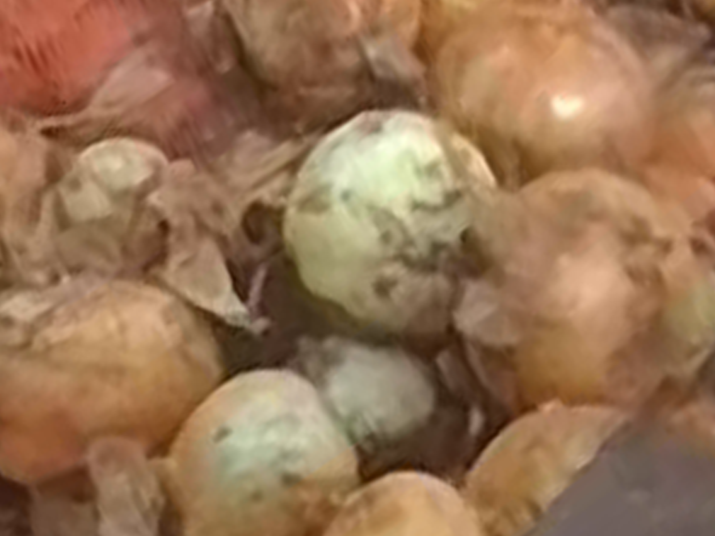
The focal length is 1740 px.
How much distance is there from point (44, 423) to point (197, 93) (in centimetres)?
20.9

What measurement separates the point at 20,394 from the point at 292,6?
0.234 metres

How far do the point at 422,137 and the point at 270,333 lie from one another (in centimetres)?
10.3

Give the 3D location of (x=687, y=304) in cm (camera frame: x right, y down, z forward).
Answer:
(13.1, 1.4, 70.7)

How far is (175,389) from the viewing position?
690 millimetres

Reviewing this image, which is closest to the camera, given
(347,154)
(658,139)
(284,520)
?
(284,520)

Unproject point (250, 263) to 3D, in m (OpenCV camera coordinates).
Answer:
(-0.045, -0.002, 0.742)

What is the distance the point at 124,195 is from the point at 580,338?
20.3cm

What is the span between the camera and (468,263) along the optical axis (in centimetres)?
68.8

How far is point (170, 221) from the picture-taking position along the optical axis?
0.741 meters

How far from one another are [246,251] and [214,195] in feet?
0.098

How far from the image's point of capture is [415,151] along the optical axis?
0.714 m

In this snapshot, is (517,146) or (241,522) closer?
(241,522)

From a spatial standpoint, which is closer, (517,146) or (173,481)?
(173,481)

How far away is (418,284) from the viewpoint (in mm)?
716

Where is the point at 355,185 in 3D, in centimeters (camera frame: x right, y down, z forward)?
(-0.1, -3.4, 71.3)

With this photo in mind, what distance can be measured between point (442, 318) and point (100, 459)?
0.507 feet

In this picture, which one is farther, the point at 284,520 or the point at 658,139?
the point at 658,139

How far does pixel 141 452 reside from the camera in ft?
2.227

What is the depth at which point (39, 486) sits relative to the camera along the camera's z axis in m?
0.681

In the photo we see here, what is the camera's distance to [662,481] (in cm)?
49.8

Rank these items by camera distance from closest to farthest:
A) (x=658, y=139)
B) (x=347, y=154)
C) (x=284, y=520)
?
(x=284, y=520) < (x=347, y=154) < (x=658, y=139)

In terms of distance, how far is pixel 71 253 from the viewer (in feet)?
2.369
